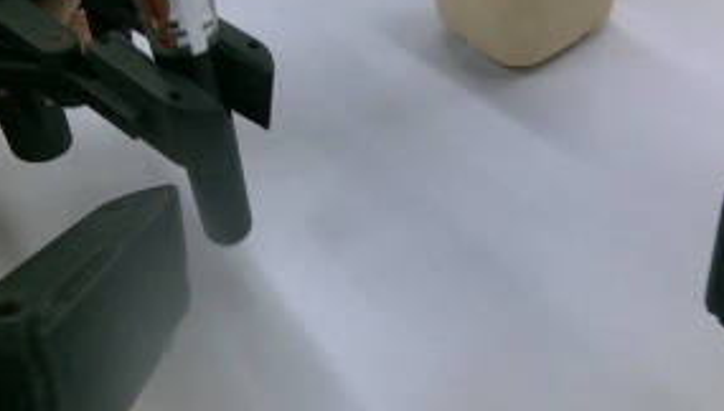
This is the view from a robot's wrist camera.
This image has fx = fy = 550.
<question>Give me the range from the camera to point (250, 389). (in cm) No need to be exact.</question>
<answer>about 22cm</answer>
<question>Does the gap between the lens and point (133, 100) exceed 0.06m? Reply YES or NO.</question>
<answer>YES</answer>
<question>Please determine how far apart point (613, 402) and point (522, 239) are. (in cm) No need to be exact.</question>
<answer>about 7cm</answer>
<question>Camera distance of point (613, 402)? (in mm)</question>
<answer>about 183mm</answer>
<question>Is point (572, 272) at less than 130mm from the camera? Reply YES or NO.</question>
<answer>NO</answer>
